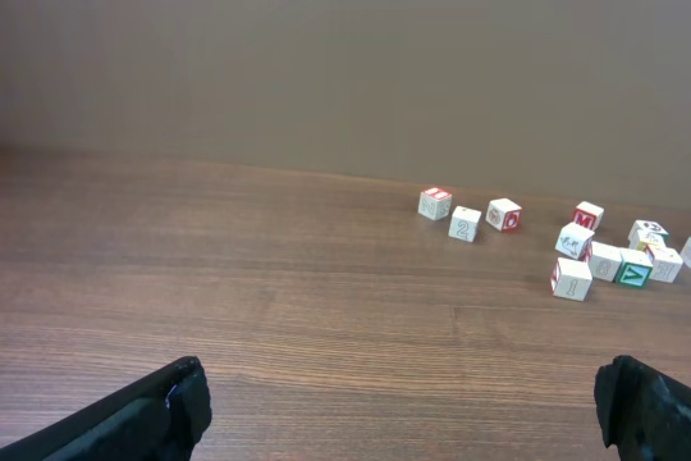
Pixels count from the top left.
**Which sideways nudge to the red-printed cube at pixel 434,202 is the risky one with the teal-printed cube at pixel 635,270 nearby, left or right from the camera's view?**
right

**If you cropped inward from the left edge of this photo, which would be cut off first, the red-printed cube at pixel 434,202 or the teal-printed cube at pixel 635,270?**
the red-printed cube

